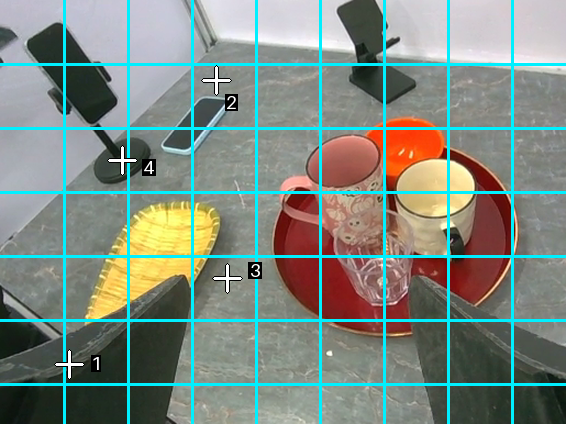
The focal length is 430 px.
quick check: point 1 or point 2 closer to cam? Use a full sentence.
When point 1 and point 2 are compared by distance to the camera, the closer is point 1.
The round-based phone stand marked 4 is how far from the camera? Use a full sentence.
The round-based phone stand marked 4 lies at roughly 82.1 cm from the camera.
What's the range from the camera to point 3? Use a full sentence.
The range from the camera to point 3 is 59.1 cm.
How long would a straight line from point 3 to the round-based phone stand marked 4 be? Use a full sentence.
The distance separating point 3 and the round-based phone stand marked 4 is roughly 37.2 cm.
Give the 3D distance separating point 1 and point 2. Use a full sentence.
The direct distance between point 1 and point 2 works out to 92.4 cm.
